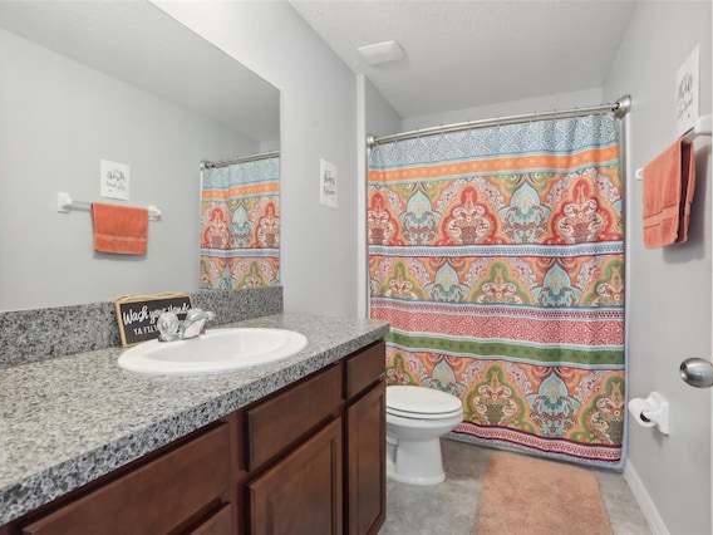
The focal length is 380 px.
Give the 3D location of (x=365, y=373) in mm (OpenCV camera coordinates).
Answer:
(30, 355, 1269)

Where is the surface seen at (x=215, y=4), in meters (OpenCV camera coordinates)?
(-0.51, -0.95, 1.36)

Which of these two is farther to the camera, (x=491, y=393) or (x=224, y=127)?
(x=491, y=393)

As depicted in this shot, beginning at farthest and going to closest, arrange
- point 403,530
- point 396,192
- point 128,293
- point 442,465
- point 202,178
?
point 396,192 > point 442,465 > point 403,530 > point 202,178 > point 128,293

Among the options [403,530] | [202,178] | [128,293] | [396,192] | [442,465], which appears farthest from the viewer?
[396,192]

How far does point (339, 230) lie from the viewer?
2.22 m

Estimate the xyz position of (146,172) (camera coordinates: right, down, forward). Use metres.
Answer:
(-0.63, -0.28, 1.12)

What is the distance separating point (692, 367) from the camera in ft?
1.96

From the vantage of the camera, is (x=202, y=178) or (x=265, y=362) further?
(x=202, y=178)

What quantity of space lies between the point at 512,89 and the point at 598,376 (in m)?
1.87

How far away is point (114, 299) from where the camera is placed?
3.34 feet

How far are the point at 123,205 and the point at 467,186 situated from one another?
1.74 metres

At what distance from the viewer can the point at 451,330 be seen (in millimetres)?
2252

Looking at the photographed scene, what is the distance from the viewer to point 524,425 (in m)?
2.10

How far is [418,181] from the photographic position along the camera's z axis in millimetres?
2317

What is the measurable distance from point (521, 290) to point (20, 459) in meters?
2.10

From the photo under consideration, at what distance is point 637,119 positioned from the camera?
70.5 inches

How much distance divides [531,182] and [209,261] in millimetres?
1702

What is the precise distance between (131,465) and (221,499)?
0.77 ft

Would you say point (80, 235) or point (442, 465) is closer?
point (80, 235)

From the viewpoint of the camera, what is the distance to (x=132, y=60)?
3.63 ft

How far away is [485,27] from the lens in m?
1.90

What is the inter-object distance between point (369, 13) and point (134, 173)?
136 centimetres
